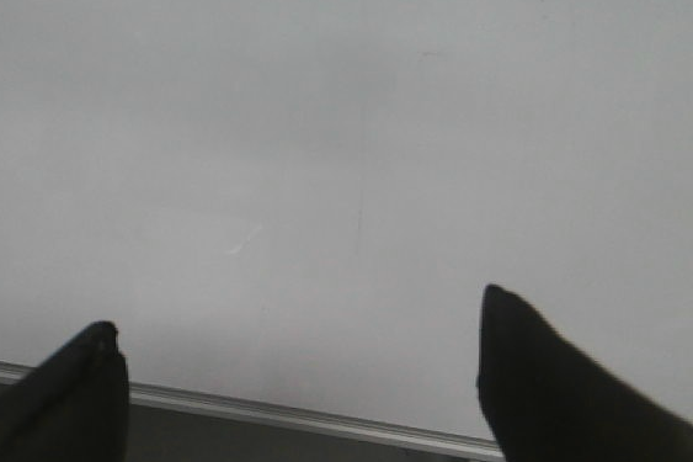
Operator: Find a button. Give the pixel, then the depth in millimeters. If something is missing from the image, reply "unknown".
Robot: unknown
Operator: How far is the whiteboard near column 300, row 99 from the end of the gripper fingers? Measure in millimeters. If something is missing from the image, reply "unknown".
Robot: 205 mm.
